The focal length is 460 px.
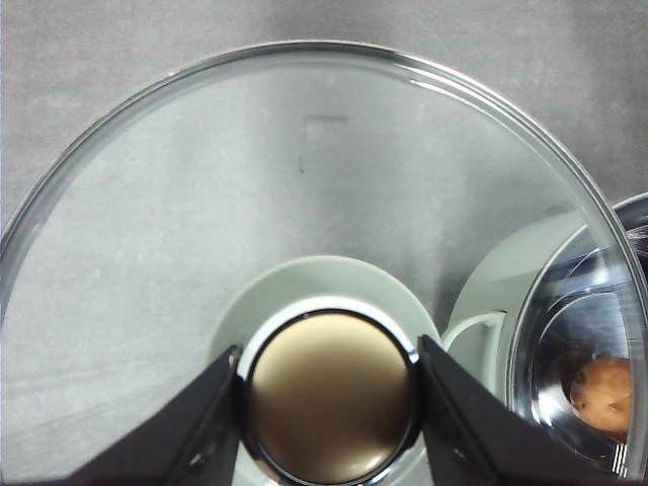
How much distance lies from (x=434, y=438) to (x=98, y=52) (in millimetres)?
453

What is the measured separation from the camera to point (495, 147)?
1.357ft

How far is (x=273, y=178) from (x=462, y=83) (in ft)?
0.83

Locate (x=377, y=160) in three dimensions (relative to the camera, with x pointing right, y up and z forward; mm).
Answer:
(36, 73, 410)

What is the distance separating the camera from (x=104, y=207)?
15.62 inches

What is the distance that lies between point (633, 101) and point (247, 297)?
17.34 inches

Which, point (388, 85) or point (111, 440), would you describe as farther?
point (388, 85)

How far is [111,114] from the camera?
163 mm

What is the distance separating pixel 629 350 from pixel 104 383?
36.6cm

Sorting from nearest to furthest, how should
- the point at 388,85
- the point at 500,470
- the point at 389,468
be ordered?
1. the point at 500,470
2. the point at 389,468
3. the point at 388,85

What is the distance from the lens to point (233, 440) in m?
0.10

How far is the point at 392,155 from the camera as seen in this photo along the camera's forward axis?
41.1 centimetres

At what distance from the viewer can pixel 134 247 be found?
39.2cm

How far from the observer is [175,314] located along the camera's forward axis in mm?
384

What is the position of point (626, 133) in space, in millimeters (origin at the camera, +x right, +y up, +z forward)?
(262, 99, 418)

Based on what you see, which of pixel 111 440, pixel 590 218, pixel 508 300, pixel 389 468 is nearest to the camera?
pixel 389 468

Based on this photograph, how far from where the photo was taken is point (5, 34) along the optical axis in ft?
1.37

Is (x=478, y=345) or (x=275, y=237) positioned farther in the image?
(x=275, y=237)

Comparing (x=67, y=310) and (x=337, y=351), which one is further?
(x=67, y=310)

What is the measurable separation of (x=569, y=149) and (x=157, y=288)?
380 millimetres

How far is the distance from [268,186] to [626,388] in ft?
0.99

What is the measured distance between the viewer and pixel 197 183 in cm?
40.2

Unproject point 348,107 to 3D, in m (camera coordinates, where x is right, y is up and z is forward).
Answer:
(0.011, 0.122, 0.417)
